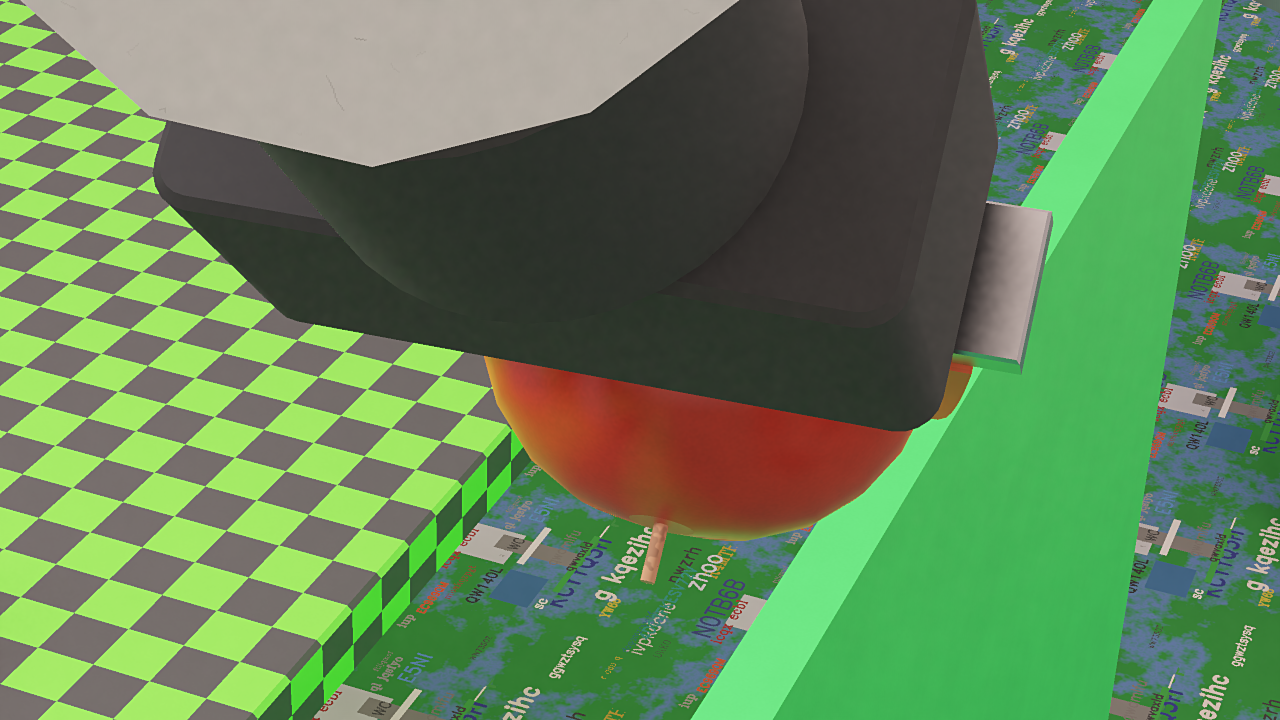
How far away from the viewer does the surface at (600, 586) sit?
2.105 m
Range to the surface at (56, 43)?
1.332 m
Tell me the distance between the surface at (638, 314) and the surface at (991, 16).
2.876 m
How far off is the surface at (413, 71) from whoever took this picture?
0.196 m
In this picture, how far from the camera is the surface at (178, 516)?
0.966 m
Would you say the surface at (991, 16) or the surface at (638, 314) is farther from the camera?
the surface at (991, 16)
How far does the surface at (802, 321) lie from the point of view of this shot?
0.324 m
